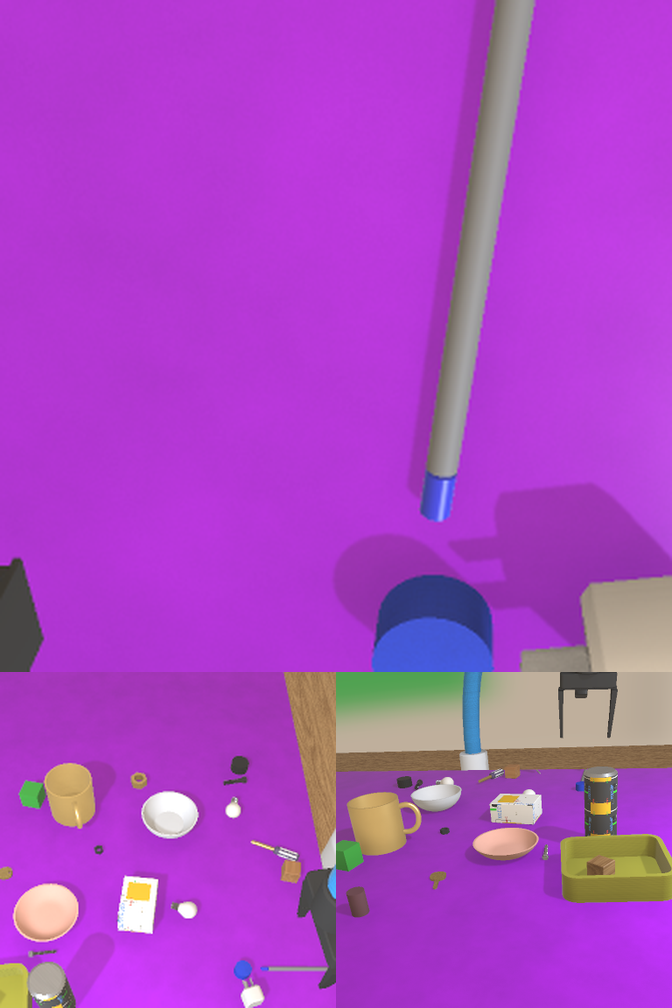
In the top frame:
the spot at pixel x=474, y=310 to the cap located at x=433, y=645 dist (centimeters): 8.0
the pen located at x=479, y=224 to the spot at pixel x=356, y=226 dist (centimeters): 2.7
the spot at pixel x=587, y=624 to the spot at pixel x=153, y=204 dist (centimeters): 13.3
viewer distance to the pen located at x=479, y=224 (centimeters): 18.6
